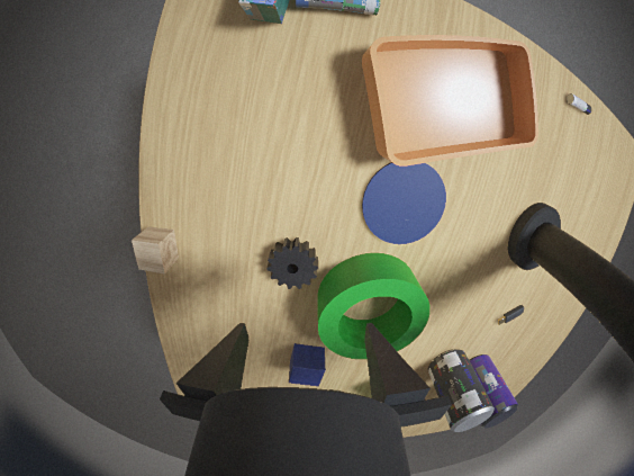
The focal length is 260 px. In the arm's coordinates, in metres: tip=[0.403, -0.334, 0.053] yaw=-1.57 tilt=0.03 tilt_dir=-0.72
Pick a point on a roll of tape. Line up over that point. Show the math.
Roll of tape: pixel (362, 285)
Where the gripper would land: (308, 235)
Gap right in the picture ≈ 0.047 m
Gap up in the picture ≈ -0.027 m
Picture right, in the arm's axes = (cos(yaw), sin(yaw)) = (cos(-1.57), sin(-1.57)) = (0.001, -1.000)
Picture up, in the arm's axes = (-sin(yaw), cos(yaw)) = (1.000, 0.001)
Move = gap right × picture right + gap up × picture up = 0.047 × (0.001, -1.000) + (-0.027) × (1.000, 0.001) = (-0.027, -0.047) m
New position = tip + move = (0.403, -0.334) + (-0.027, -0.047) = (0.376, -0.381) m
Length of the move = √((-0.027)² + (-0.047)²) = 0.054 m
Lined up already (within 0.02 m)? 0.054 ≥ 0.02, so no
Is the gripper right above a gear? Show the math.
Gear: pixel (295, 257)
Where the gripper would land: (308, 235)
Gap right in the picture ≈ -0.013 m
Gap up in the picture ≈ -0.014 m
Picture right, in the arm's axes = (cos(yaw), sin(yaw)) = (cos(-1.57), sin(-1.57)) = (0.001, -1.000)
Picture up, in the arm's axes = (-sin(yaw), cos(yaw)) = (1.000, 0.001)
Move = gap right × picture right + gap up × picture up = -0.013 × (0.001, -1.000) + (-0.014) × (1.000, 0.001) = (-0.014, 0.013) m
New position = tip + move = (0.403, -0.334) + (-0.014, 0.013) = (0.389, -0.321) m
Length of the move = √((-0.014)² + 0.013²) = 0.019 m
Lined up (within 0.02 m)? 0.019 < 0.02, so yes
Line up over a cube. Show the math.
Cube: pixel (307, 365)
Where the gripper would land: (308, 235)
Gap right in the picture ≈ -0.007 m
Gap up in the picture ≈ -0.161 m
Picture right, in the arm's axes = (cos(yaw), sin(yaw)) = (cos(-1.57), sin(-1.57)) = (0.001, -1.000)
Picture up, in the arm's axes = (-sin(yaw), cos(yaw)) = (1.000, 0.001)
Move = gap right × picture right + gap up × picture up = -0.007 × (0.001, -1.000) + (-0.161) × (1.000, 0.001) = (-0.161, 0.007) m
New position = tip + move = (0.403, -0.334) + (-0.161, 0.007) = (0.242, -0.327) m
Length of the move = √((-0.161)² + 0.007²) = 0.161 m
Lined up already (within 0.02 m)? 0.161 ≥ 0.02, so no
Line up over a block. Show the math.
Block: pixel (155, 249)
Where the gripper would land: (308, 235)
Gap right in the picture ≈ -0.151 m
Gap up in the picture ≈ 0.001 m
Picture right, in the arm's axes = (cos(yaw), sin(yaw)) = (cos(-1.57), sin(-1.57)) = (0.001, -1.000)
Picture up, in the arm's axes = (-sin(yaw), cos(yaw)) = (1.000, 0.001)
Move = gap right × picture right + gap up × picture up = -0.151 × (0.001, -1.000) + 0.001 × (1.000, 0.001) = (0.001, 0.151) m
New position = tip + move = (0.403, -0.334) + (0.001, 0.151) = (0.404, -0.183) m
Length of the move = √(0.001² + 0.151²) = 0.151 m
Lined up already (within 0.02 m)? 0.151 ≥ 0.02, so no
